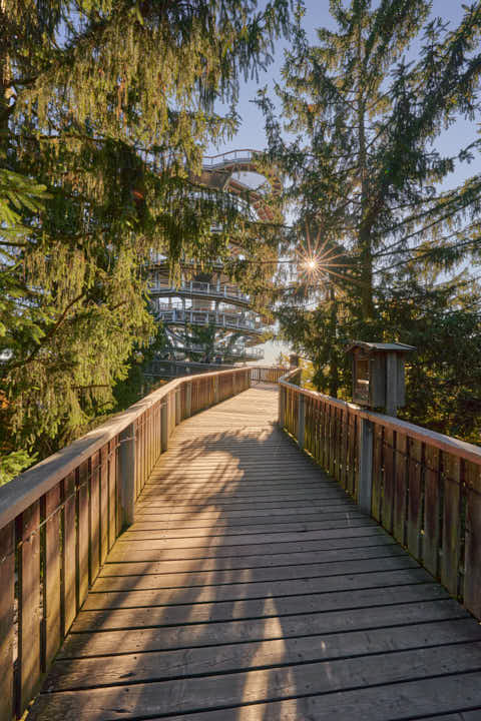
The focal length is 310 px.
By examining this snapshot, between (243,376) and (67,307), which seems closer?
(67,307)

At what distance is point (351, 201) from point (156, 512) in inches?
365

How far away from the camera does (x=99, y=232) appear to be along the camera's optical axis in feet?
13.3

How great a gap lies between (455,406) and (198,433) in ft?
20.8

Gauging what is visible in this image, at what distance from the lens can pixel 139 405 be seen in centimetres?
387

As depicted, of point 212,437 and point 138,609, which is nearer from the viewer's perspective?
point 138,609

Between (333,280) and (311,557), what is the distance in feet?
25.4

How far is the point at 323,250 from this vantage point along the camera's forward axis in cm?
885

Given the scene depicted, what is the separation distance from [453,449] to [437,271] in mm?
8399

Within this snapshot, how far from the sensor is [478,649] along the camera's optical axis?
1.81m

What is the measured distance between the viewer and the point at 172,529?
3107 mm

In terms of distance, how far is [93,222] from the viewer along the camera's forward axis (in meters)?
4.16

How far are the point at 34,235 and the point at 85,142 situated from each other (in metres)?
1.38

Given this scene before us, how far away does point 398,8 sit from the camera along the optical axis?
7812mm

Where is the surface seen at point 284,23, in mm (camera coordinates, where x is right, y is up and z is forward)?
(537, 4151, 3820)

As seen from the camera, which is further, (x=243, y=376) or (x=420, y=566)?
(x=243, y=376)

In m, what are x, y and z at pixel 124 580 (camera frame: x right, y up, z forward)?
(-0.89, -1.68, 2.38)

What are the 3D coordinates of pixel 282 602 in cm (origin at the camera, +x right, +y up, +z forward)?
(29, -168, 216)

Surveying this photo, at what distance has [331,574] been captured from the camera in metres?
2.47

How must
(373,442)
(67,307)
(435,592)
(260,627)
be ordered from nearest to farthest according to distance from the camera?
(260,627), (435,592), (373,442), (67,307)

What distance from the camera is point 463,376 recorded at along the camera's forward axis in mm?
7551

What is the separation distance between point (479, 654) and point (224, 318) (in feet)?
95.6

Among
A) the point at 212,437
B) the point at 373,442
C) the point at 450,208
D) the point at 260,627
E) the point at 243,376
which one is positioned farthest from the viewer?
the point at 243,376
